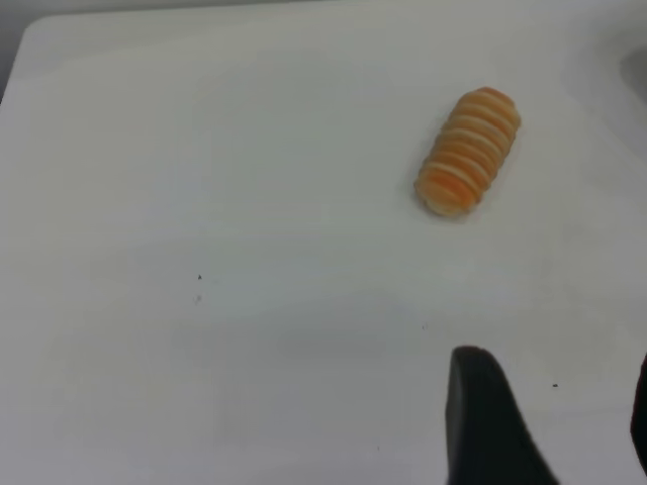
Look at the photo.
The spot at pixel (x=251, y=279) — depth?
Estimated at 52.9 cm.
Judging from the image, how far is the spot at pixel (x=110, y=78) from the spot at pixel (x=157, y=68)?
Straight line: 4.9 cm.
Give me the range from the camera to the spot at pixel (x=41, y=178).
About 58.9 cm from the camera.
